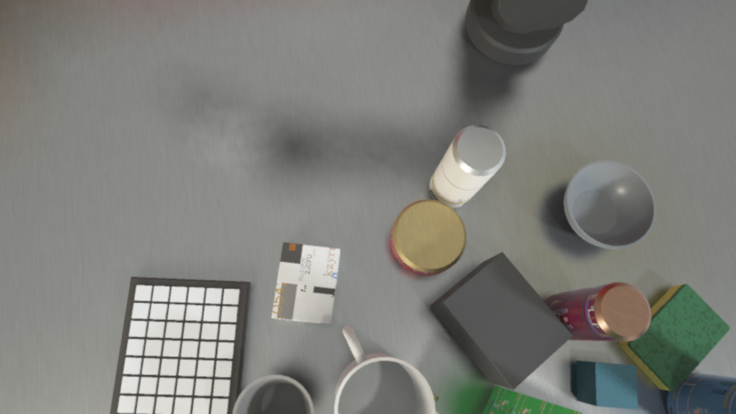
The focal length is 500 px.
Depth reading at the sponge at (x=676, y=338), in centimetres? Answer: Approximately 55.9cm.
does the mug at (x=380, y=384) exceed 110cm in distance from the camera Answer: No.
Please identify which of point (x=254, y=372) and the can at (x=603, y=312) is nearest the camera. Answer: The can at (x=603, y=312).
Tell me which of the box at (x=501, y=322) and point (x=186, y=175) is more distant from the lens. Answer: Point (x=186, y=175).
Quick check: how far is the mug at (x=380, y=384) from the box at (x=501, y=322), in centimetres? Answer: Approximately 15.1cm.
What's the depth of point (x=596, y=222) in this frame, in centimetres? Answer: Approximately 61.0cm.
